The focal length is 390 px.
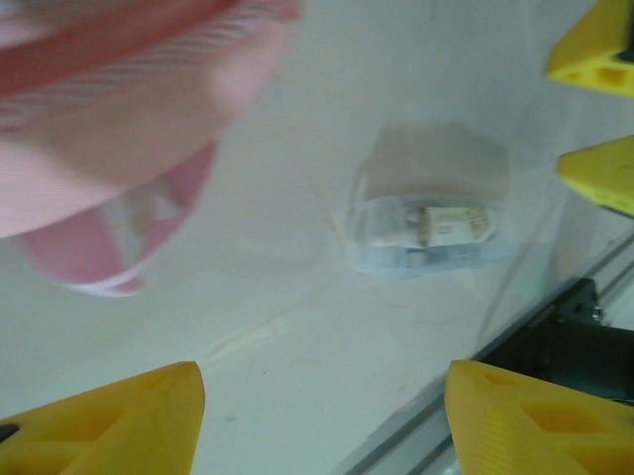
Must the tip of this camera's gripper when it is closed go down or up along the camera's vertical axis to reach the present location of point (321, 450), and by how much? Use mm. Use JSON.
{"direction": "down", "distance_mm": 72}

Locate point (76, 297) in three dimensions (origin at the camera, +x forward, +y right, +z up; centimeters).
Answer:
(13.4, -8.3, -2.1)

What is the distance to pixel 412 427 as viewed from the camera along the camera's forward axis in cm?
23.3

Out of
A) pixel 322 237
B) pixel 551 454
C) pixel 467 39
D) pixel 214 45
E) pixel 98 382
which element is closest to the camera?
pixel 551 454

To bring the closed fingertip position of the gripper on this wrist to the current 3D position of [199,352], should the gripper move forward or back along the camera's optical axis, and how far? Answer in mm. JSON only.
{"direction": "forward", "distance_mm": 65}

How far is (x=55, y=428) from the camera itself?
0.065m

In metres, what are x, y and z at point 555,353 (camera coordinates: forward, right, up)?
(0.286, 0.176, -0.087)

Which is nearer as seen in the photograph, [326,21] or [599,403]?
[599,403]

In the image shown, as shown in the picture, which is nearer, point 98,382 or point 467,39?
point 98,382

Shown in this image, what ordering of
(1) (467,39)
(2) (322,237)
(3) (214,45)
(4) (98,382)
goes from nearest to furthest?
(3) (214,45) → (4) (98,382) → (2) (322,237) → (1) (467,39)

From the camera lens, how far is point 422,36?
23.9 centimetres

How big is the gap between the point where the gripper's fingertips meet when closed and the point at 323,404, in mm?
113

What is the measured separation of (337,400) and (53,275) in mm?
141

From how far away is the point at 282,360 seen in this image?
0.595ft

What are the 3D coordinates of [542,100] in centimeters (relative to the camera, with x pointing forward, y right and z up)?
(32.6, 19.0, 11.6)

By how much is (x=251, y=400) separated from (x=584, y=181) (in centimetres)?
23.0

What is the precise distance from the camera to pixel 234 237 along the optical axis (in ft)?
0.550

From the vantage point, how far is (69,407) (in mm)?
70

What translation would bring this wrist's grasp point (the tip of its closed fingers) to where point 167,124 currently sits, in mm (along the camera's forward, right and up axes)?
(4, -39, 63)

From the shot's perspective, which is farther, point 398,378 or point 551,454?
point 398,378

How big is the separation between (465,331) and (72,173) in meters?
0.247

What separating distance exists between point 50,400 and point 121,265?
0.162ft

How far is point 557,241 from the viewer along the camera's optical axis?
34.1cm

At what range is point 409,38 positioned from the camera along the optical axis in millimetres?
232

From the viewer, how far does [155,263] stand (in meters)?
0.149

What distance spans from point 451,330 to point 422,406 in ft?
0.169

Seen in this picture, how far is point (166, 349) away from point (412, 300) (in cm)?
14.1
